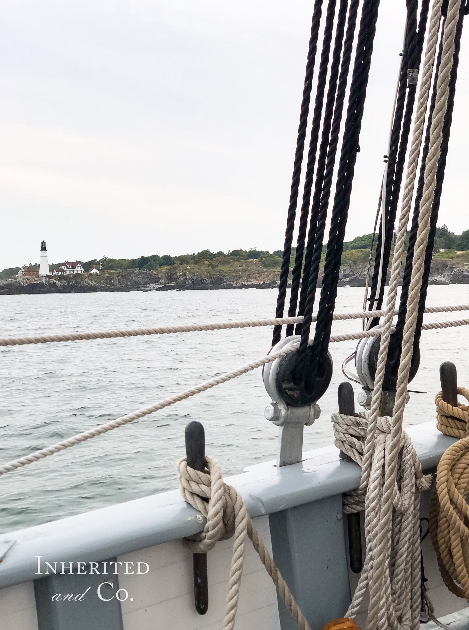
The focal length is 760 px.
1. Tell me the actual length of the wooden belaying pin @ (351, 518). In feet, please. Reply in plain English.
The object referred to as the wooden belaying pin @ (351, 518) is roughly 1.4 ft long.
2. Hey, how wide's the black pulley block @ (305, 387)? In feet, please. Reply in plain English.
The black pulley block @ (305, 387) measures 0.4 ft across.
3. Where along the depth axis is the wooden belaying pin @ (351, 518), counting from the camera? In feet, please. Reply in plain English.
Along the camera's viewing axis, the wooden belaying pin @ (351, 518) is 5.6 ft out.
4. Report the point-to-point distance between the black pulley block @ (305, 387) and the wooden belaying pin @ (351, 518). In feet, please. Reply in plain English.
Measured point to point, the black pulley block @ (305, 387) and the wooden belaying pin @ (351, 518) are 1.0 ft apart.
